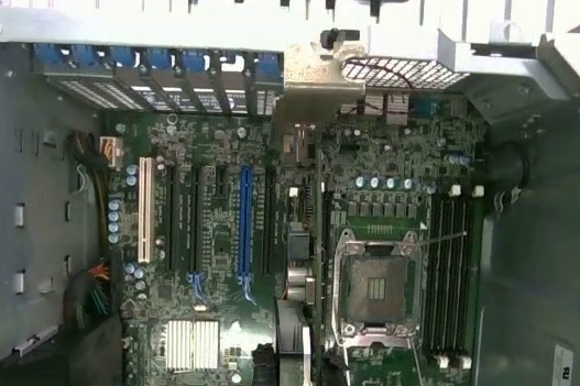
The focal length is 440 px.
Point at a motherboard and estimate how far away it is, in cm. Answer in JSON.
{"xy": [349, 220], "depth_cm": 37.1}
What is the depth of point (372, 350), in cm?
37.8
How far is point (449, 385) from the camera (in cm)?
38.6
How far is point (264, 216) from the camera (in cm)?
36.6
